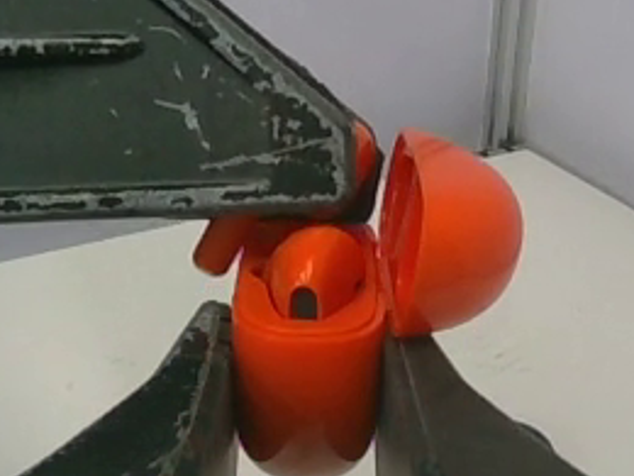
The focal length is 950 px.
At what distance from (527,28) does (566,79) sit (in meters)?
0.07

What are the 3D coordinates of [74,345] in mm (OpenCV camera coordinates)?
(-157, 69, 616)

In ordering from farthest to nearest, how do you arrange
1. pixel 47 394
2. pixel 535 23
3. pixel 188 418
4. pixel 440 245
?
pixel 535 23
pixel 47 394
pixel 440 245
pixel 188 418

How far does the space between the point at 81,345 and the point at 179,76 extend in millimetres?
512

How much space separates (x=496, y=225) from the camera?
0.12m

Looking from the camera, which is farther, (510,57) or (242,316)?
(510,57)

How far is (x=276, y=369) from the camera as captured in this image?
0.12m

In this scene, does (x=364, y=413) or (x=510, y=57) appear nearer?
(x=364, y=413)

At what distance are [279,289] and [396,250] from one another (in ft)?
0.05

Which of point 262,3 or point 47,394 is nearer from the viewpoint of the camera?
point 47,394

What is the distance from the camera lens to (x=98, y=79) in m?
0.13

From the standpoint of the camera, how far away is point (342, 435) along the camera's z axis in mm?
124

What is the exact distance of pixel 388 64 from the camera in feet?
2.91

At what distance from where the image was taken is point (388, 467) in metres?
0.12

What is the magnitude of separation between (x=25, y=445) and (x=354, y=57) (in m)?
0.48

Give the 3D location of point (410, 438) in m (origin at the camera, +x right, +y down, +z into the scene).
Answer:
(0.010, 0.021, 0.099)

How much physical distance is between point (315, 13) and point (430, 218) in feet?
2.43

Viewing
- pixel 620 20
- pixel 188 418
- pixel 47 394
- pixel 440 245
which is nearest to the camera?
pixel 188 418

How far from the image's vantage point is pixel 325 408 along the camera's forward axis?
12.1 cm

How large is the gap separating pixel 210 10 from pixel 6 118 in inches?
1.29

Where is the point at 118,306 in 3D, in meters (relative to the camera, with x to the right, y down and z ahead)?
(-0.137, 0.047, 0.658)

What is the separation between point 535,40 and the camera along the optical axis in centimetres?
90.5

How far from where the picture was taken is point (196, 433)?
9.4 centimetres
